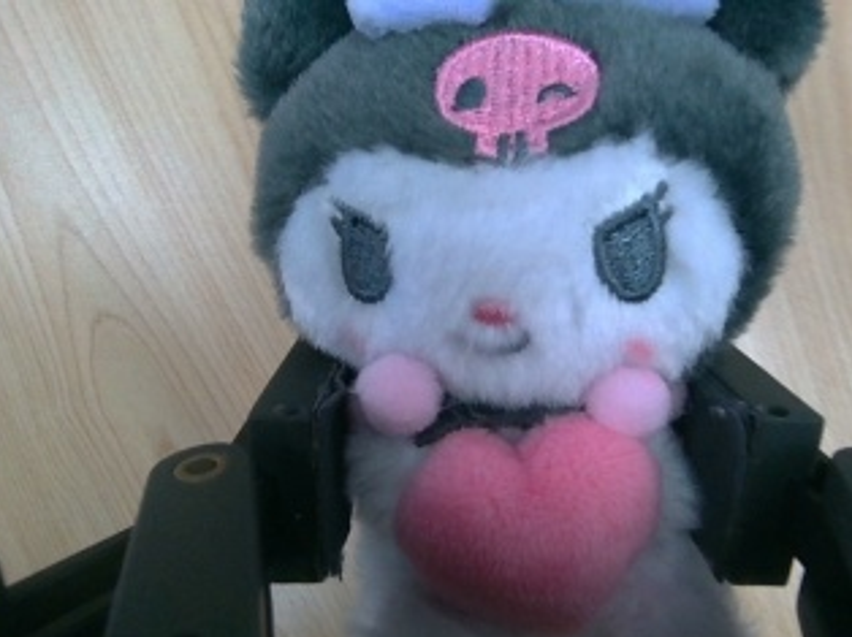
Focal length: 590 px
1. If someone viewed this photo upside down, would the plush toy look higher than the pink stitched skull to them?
Yes.
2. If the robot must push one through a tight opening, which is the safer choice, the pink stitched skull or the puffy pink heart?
The pink stitched skull.
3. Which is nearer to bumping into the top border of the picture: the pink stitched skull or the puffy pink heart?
The pink stitched skull.
